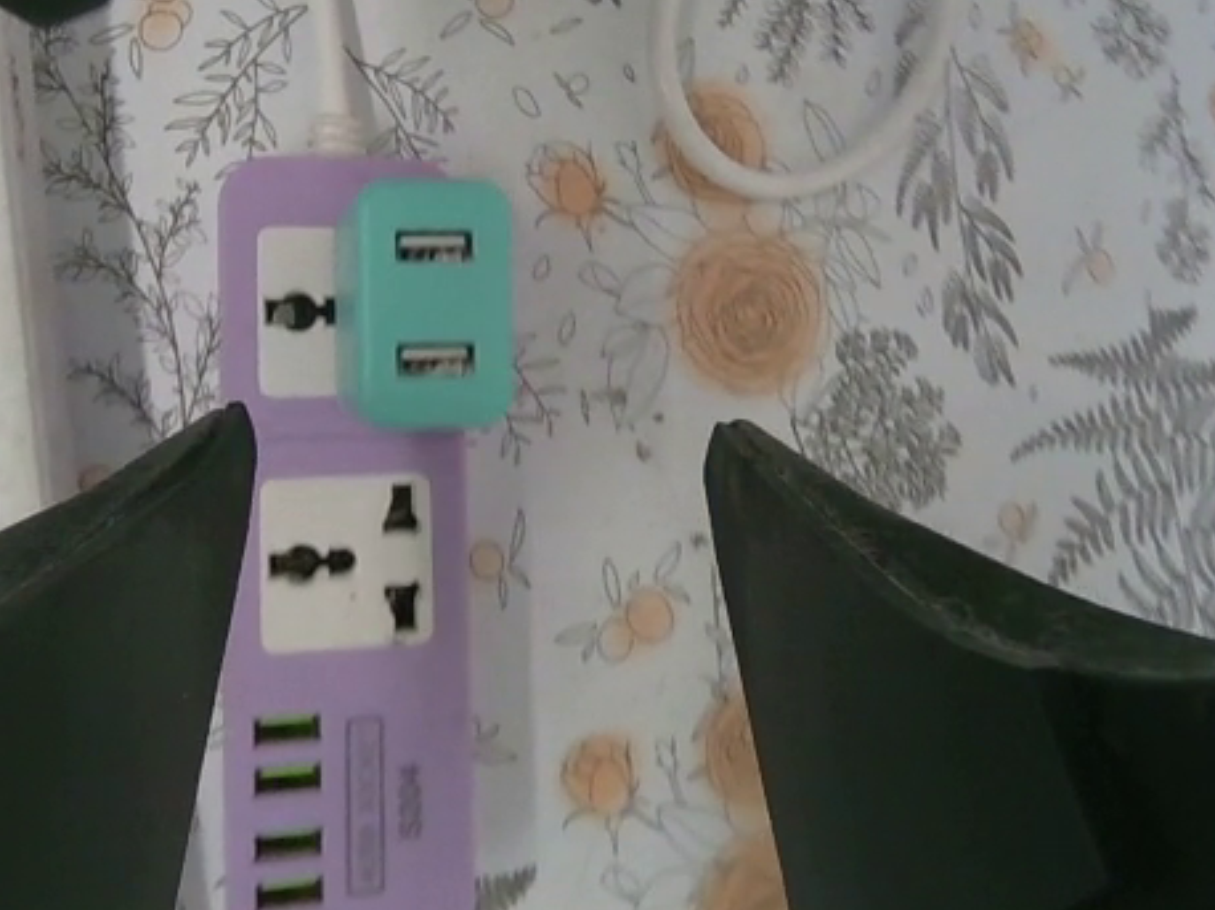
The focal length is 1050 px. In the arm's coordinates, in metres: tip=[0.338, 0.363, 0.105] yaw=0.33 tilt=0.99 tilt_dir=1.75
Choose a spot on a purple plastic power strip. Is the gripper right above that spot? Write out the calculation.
Purple plastic power strip: at (332, 736)
Going straight down, the gripper lands at: (455, 437)
Offset right in the image ≈ -0.015 m
Offset up in the image ≈ -0.059 m
Image right, in the arm's axes = (cos(yaw), sin(yaw)) = (cos(0.33), sin(0.33)) = (0.946, 0.324)
Image up, in the arm's axes = (-sin(yaw), cos(yaw)) = (-0.324, 0.946)
Move = offset right × image right + offset up × image up = -0.015 × (0.946, 0.324) + (-0.059) × (-0.324, 0.946) = (0.005, -0.061) m
Target = tip + move = (0.338, 0.363) + (0.005, -0.061) = (0.343, 0.302) m
Distance to move = √(0.005² + (-0.061)²) = 0.061 m
Lined up (within 0.02 m)? 0.061 ≥ 0.02, so no
